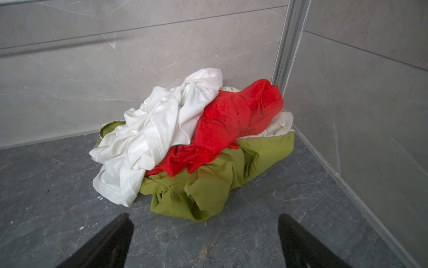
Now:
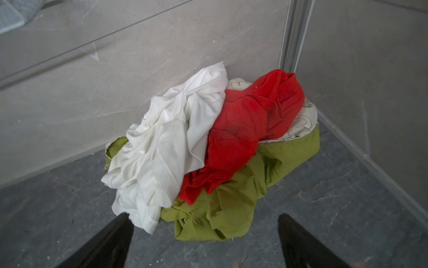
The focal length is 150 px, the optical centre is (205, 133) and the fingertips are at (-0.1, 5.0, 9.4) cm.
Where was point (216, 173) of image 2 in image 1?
[199, 153]
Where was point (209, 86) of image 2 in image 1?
[206, 82]
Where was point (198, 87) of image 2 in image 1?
[197, 79]
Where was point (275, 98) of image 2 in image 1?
[259, 99]
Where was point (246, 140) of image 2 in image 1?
[230, 127]
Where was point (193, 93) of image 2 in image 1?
[191, 82]
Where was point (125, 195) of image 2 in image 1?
[110, 166]
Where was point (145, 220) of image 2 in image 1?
[125, 187]
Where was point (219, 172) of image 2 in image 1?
[202, 151]
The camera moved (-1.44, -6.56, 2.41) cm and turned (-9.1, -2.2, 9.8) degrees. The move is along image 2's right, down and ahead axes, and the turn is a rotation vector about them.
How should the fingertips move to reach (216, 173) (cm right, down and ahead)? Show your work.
In image 1: (199, 153)
Lens distortion: small
Without the rotation = (199, 153) rotated by (9.1, 2.2, -9.8) degrees = (206, 129)
Shift in y = 129 − 173 = -44 px
Pixels from centre = 129 − 133 = -4 px
Depth = (focal length × move down − pixels from centre × move ahead) / shift = (150 × (-6.56) − (-4) × 2.41) / (-44) = (-984 − (-9.64)) / (-44) = -974.36 / (-44) = 22.1 cm
Right of the camera ≈ 1.6 cm
Down from the camera ≈ 5.5 cm
Offset = (right, down, depth) − fingertips = (1.6, 5.5, 22.1) − (-0.1, 5.0, 9.4) = (1.7, 0.5, 12.7) cm
Would closing now pinch that exact spot? no
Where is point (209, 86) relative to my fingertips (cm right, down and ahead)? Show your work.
In image 1: (206, 82)
Lens distortion: small
Without the rotation = (206, 82) rotated by (9.1, 2.2, -9.8) degrees = (201, 54)
Shift in y = 54 − 86 = -32 px
Pixels from centre = 54 − 133 = -79 px
Depth = (focal length × move down − pixels from centre × move ahead) / shift = (150 × (-6.56) − (-79) × 2.41) / (-32) = (-984 − (-190.39)) / (-32) = -793.61 / (-32) = 24.8 cm
Right of the camera ≈ 0.6 cm
Down from the camera ≈ -7.3 cm
Offset = (right, down, depth) − fingertips = (0.6, -7.3, 24.8) − (-0.1, 5.0, 9.4) = (0.7, -12.3, 15.4) cm
Would closing now pinch that exact spot? no
